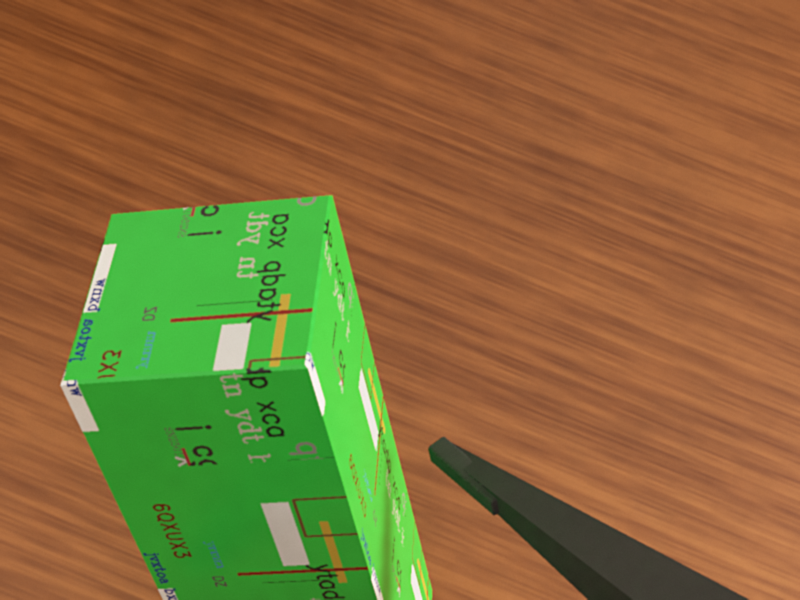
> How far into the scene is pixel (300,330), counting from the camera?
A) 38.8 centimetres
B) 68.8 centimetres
A
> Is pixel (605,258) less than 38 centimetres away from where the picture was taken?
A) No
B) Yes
A
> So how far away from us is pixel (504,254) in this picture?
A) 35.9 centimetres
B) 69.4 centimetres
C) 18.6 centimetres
B
